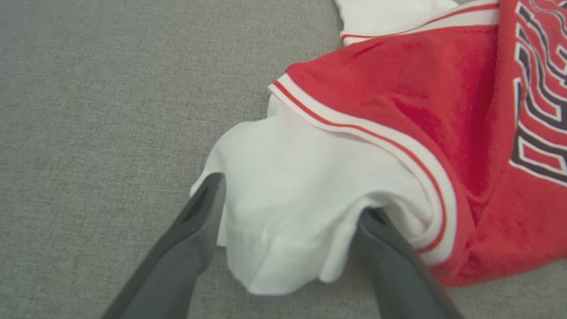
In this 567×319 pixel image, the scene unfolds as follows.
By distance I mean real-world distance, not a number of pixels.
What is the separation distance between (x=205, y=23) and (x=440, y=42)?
0.173 metres

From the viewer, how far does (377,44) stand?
187mm

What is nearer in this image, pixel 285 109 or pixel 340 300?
pixel 340 300

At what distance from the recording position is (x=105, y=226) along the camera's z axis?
0.142 meters

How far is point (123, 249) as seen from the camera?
0.138m

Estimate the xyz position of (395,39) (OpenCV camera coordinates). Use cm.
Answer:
(6.6, -7.0, 17.7)

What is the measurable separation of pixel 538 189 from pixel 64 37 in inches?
12.11

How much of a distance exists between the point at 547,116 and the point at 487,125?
0.054m

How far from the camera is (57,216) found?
0.142 m

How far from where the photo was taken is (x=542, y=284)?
0.504 feet

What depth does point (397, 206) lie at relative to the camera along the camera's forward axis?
0.324 ft

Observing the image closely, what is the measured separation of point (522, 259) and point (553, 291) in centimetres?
6.7

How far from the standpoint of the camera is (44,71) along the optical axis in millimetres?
193

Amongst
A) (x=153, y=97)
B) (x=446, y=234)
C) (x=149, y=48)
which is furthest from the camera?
(x=149, y=48)

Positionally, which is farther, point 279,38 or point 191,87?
point 279,38

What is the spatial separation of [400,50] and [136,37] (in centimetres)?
18.6

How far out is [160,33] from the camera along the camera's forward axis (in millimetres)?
226

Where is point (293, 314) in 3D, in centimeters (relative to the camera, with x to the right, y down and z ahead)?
(0.5, 7.2, 13.5)

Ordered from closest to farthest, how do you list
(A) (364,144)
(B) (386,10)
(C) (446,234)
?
(C) (446,234), (A) (364,144), (B) (386,10)

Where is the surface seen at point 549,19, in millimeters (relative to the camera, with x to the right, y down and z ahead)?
(153, -81, 170)

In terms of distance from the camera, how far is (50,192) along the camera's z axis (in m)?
0.148

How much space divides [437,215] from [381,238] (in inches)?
1.35

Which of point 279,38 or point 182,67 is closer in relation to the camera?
point 182,67
